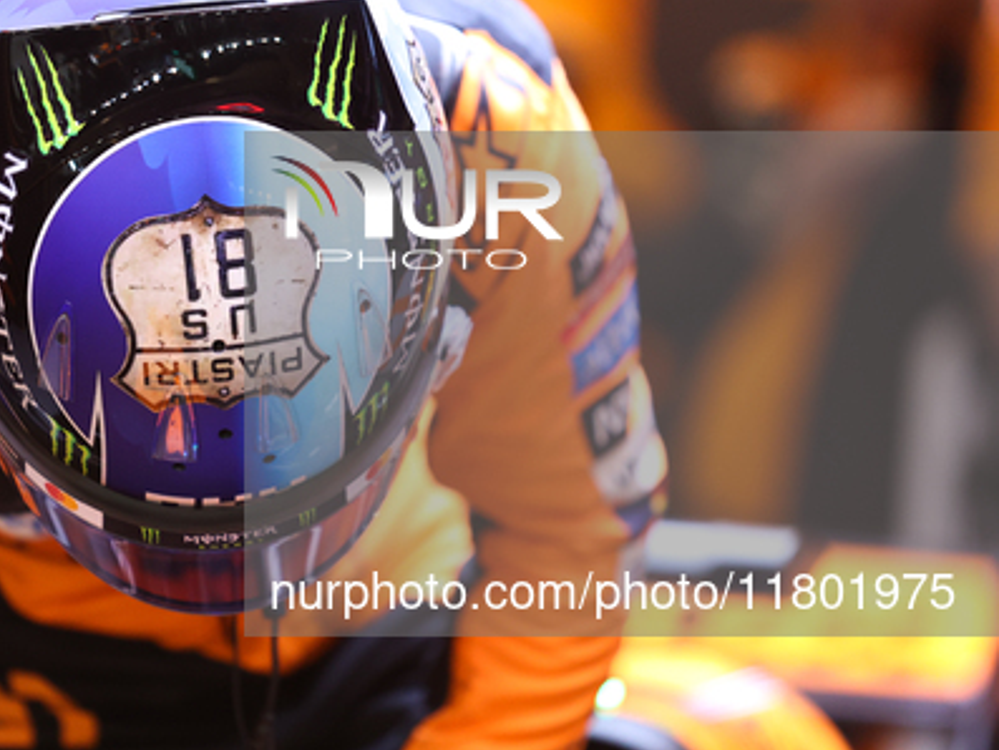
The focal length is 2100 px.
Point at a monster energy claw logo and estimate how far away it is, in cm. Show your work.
Location: (49, 104)
Edges: (31, 46), (59, 147)
Size in the image = sqrt((59 - 31)^2 + (147 - 46)^2) = 105 px
True size: about 5.1 cm
Depth = focal length * true size / size in the image = 2100 * 5.1 / 105 = 102.0 cm
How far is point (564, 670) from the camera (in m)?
1.309
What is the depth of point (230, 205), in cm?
99.2
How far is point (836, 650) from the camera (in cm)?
165.9
